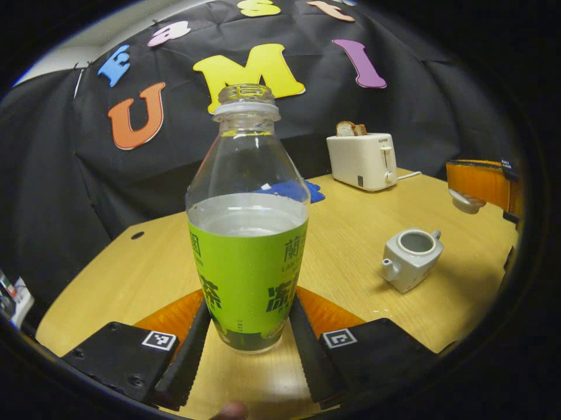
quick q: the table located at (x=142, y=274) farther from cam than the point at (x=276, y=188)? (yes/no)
yes
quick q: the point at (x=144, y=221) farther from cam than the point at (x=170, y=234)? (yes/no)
yes
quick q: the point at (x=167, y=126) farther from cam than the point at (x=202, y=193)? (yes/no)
yes
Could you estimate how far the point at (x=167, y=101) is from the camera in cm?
44.3 cm
